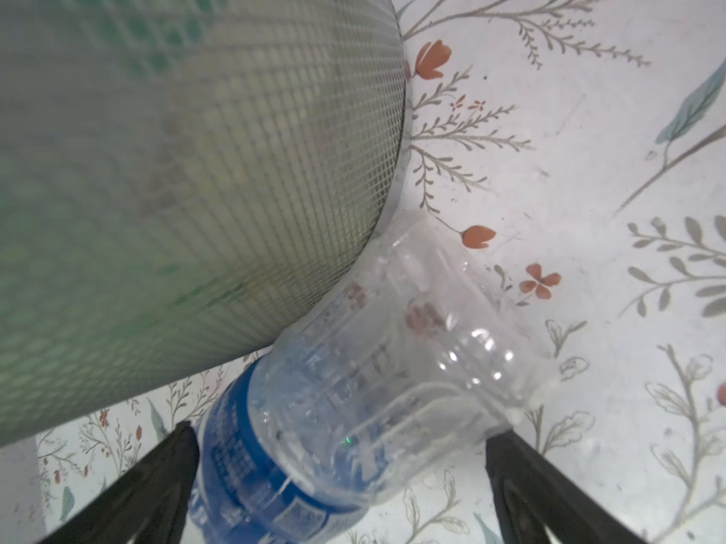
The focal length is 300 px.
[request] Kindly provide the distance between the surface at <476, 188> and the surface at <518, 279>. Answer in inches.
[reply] 1.4
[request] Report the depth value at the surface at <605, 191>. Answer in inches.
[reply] 4.0
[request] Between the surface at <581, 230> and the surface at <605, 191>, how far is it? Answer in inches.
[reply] 0.5
